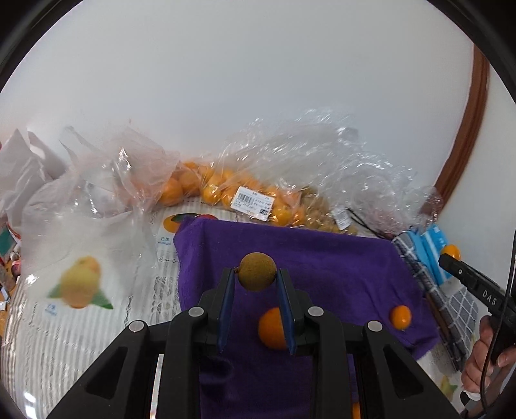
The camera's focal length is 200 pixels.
To be at the orange at <271, 333>, must the purple towel at <357, 278> go farther from the camera or closer to it?
Closer.
If the robot picked up the small brownish-yellow round fruit at <257, 269> and carried it to the purple towel at <357, 278>, would that object end up farther from the camera or closer to it than where it started?
Farther.
Which lateral direction should the purple towel at <357, 278> be displaced in so that it is horizontally centred in the frame, the camera remaining stationary?
Left.
To get the small brownish-yellow round fruit at <257, 269> over to the purple towel at <357, 278>, would it have to go right or left in the image?
Right.
Toward which side of the frame must the purple towel at <357, 278> be moved to get to the orange at <271, 333>? Say left or right.
Left.
Hey, can you tell me if the small brownish-yellow round fruit at <257, 269> is wider than 0.014 metres? Reply YES or NO.
YES.
